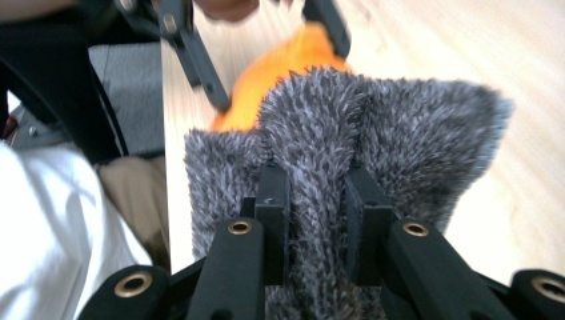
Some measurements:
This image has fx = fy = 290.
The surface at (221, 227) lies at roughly 7 cm from the camera.
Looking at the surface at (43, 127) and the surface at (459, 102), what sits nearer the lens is the surface at (459, 102).
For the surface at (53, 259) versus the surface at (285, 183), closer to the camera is the surface at (285, 183).
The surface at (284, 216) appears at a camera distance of 7 cm.
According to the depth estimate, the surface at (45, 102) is 43 cm from the camera.
